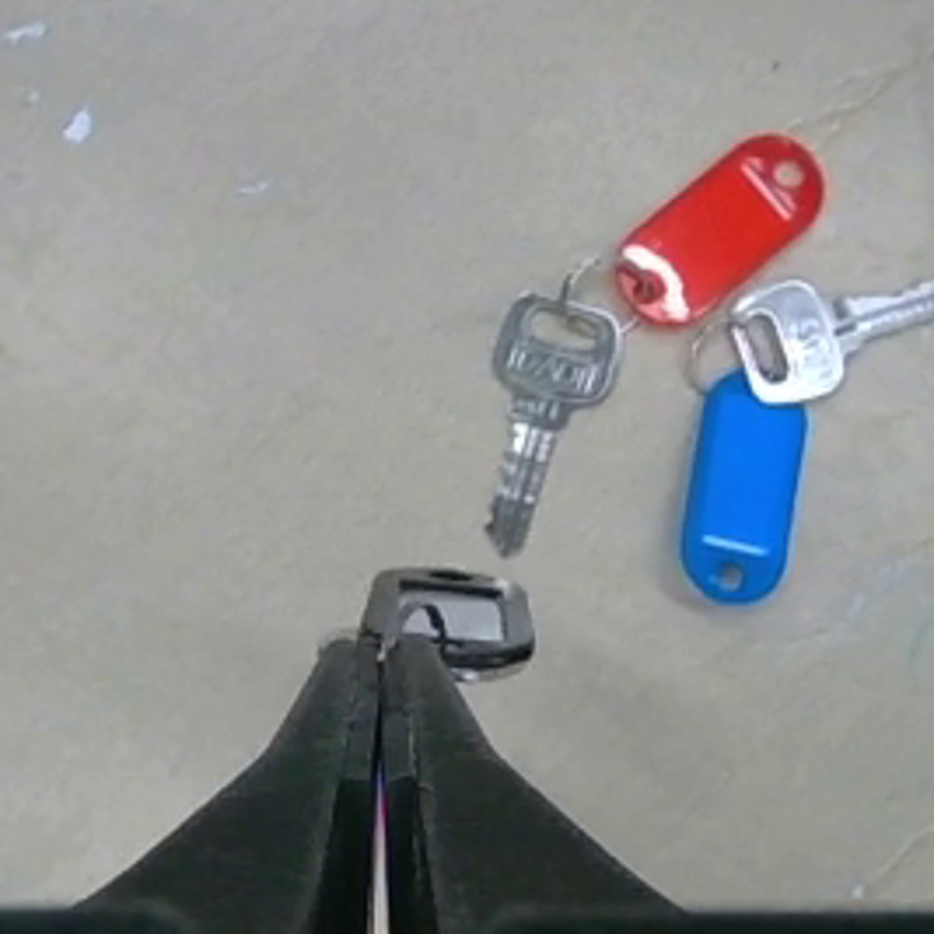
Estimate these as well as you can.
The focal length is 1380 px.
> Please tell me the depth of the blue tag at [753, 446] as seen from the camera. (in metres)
About 0.276 m from the camera.
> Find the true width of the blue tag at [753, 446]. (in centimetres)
Approximately 2.2 cm.
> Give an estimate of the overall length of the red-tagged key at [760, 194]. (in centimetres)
Around 4.8 cm, longest side.
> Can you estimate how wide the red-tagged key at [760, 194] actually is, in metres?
0.022 m
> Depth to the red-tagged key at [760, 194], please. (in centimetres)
The red-tagged key at [760, 194] sits about 27.7 cm away.
